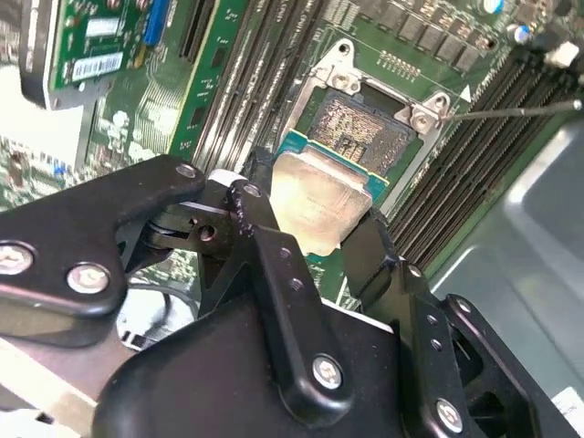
<question>Okay, the surface at (x=162, y=15) versus the surface at (x=237, y=234): which one's closer to the camera?
A. the surface at (x=162, y=15)
B. the surface at (x=237, y=234)</question>
<answer>B</answer>
<question>Report the depth value at the surface at (x=298, y=350).
A. 62 mm
B. 41 mm
C. 94 mm
D. 142 mm</question>
<answer>A</answer>
<question>Distance of the surface at (x=369, y=300) from the lens?
A. 121 mm
B. 212 mm</question>
<answer>A</answer>
<question>Check whether the surface at (x=105, y=328) lies at a greater depth than the surface at (x=540, y=402).
A. Yes
B. No</question>
<answer>B</answer>
<question>Quick sanity check: the surface at (x=434, y=405) more than 100 mm out from the camera?
A. No
B. Yes</question>
<answer>A</answer>
<question>how far is it the surface at (x=434, y=405) to the surface at (x=105, y=328)
A. 15 mm
B. 61 mm
C. 30 mm</question>
<answer>B</answer>
